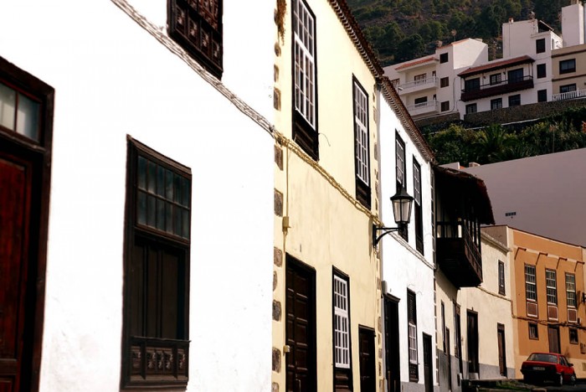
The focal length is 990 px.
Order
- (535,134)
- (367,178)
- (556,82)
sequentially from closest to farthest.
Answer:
1. (367,178)
2. (535,134)
3. (556,82)

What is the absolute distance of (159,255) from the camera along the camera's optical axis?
24.1 ft

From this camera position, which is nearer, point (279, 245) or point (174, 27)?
point (174, 27)

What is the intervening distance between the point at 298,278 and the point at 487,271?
22.6 meters

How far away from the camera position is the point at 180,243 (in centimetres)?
755

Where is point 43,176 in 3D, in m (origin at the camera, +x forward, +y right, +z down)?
(5.73, -1.44, -0.11)

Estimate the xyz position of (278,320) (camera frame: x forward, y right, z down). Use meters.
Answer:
(9.96, -0.15, 1.25)

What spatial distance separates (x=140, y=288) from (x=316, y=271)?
4.63 metres

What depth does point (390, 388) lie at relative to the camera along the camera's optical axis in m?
15.8

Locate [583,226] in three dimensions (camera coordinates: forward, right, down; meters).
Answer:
(43.34, 12.66, 1.33)

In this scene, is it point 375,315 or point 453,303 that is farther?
point 453,303

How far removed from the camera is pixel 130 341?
668 cm

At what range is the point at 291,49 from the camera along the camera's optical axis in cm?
1088

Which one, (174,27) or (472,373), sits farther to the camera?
(472,373)

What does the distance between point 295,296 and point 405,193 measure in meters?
4.07

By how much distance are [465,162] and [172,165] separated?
5337 cm

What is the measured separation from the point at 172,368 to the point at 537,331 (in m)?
32.1

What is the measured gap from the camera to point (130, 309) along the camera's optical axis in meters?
6.68

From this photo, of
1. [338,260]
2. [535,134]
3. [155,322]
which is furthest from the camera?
[535,134]

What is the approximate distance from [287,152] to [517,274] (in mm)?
27097

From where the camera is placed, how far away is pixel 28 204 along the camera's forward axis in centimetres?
570

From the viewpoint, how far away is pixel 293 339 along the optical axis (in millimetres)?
10648

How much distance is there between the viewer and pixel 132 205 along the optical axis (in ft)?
22.3
